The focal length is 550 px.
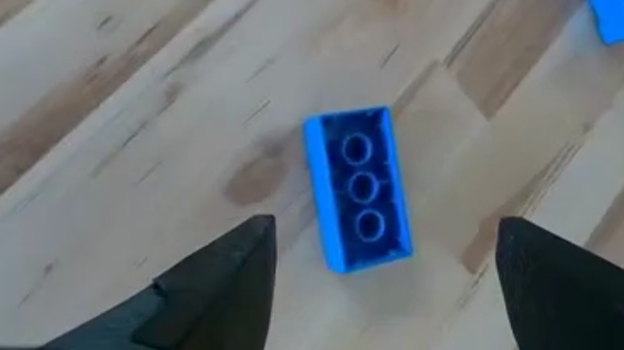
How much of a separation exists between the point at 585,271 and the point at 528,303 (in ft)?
0.05

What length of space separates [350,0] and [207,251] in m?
0.19

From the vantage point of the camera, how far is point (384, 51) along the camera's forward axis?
256 millimetres

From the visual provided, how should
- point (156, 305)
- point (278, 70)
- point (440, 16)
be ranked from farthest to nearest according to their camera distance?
point (440, 16), point (278, 70), point (156, 305)

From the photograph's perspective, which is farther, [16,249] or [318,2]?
[318,2]

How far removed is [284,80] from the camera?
0.791 ft

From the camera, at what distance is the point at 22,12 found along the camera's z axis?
0.21 metres

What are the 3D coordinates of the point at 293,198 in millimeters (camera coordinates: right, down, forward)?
(-8, 10, 241)

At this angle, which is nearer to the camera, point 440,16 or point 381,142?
point 381,142

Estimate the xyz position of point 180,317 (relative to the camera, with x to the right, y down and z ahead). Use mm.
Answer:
(-16, 17, 68)

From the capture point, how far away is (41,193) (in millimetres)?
212

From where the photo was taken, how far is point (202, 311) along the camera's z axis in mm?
68

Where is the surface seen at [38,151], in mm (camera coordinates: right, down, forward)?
(-103, -9, 212)

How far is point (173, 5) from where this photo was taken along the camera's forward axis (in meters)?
0.23

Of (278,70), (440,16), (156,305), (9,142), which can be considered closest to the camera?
(156,305)

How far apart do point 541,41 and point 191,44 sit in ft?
0.60

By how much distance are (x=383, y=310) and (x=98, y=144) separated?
14.2 cm

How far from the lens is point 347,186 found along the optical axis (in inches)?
8.93

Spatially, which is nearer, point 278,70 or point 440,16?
point 278,70

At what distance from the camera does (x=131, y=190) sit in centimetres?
22.1

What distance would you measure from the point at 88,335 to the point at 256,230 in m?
0.04

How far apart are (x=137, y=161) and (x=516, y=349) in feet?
0.67

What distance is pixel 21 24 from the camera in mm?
210
